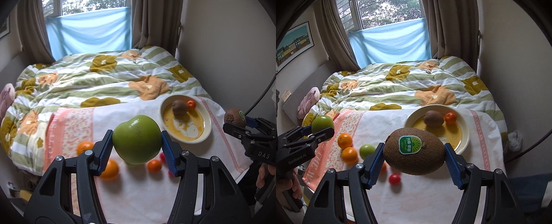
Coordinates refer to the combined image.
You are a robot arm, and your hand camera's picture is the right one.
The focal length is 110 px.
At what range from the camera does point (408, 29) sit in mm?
1014

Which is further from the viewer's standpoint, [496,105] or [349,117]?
[496,105]

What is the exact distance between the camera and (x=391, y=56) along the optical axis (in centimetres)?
130.3

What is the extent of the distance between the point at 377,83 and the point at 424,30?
0.927m

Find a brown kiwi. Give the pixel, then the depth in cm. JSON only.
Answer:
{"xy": [414, 153], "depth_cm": 8.6}

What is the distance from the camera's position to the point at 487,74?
887 mm

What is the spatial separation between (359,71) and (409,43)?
809mm

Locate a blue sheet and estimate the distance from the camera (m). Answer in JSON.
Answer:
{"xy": [390, 43], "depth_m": 1.165}

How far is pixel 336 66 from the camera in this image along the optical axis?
3.925 ft

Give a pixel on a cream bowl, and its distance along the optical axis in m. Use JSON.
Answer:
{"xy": [465, 137], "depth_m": 0.274}

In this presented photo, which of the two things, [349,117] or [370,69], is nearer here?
[349,117]

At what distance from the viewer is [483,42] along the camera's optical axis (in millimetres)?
772

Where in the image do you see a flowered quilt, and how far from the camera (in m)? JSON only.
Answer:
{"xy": [396, 86], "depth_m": 0.822}

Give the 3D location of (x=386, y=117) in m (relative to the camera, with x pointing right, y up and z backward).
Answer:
(-0.105, 0.001, -0.394)

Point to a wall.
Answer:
(517, 69)

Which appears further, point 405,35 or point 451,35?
point 405,35

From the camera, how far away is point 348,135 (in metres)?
0.319

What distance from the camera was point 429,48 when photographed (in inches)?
46.64

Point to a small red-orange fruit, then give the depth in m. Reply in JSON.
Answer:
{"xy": [450, 118], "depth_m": 0.309}

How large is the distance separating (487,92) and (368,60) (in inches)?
62.57

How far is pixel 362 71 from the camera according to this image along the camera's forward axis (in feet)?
4.046

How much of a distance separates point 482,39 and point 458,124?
3.903 feet

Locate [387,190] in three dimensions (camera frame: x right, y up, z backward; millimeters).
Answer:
(-70, -192, -225)
